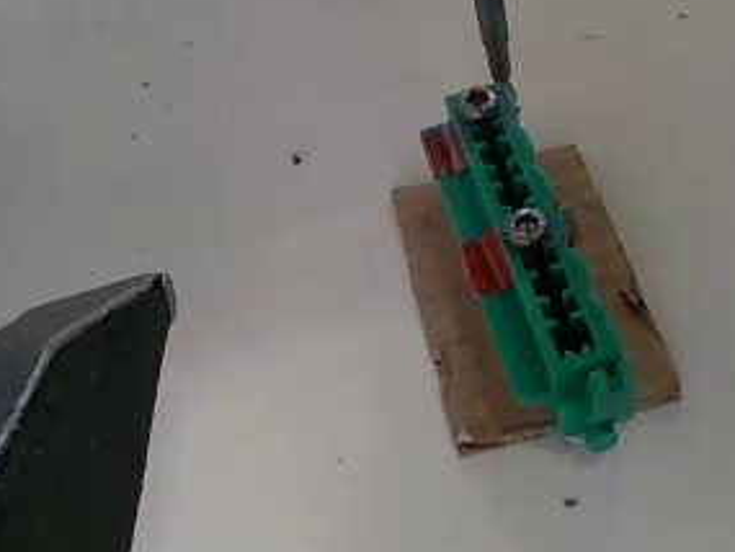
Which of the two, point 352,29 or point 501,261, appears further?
point 352,29

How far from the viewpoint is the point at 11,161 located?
158 millimetres

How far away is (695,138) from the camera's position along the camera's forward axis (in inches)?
5.64

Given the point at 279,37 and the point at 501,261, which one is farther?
the point at 279,37

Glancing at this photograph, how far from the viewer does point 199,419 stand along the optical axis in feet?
0.429

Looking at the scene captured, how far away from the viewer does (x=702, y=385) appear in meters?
0.123

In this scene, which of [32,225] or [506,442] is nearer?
[506,442]

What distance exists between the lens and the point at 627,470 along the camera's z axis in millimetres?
119

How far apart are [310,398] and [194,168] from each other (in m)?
0.043

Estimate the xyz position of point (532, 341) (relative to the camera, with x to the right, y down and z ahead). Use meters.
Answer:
(0.020, 0.008, 0.120)

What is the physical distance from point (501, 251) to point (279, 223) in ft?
0.118

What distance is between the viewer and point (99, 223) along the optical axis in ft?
0.490

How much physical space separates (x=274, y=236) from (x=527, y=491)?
51mm

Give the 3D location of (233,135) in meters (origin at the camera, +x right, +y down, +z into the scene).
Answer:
(-0.020, -0.021, 0.155)

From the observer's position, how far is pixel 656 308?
13.0 cm

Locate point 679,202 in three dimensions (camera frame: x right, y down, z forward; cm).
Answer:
(4.3, -1.0, 13.8)

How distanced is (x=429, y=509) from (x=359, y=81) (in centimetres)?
6.9

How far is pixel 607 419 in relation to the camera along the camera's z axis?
11.5 centimetres

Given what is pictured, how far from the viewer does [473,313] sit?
0.429 feet

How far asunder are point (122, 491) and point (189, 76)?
0.285 feet

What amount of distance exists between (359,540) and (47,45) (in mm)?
100
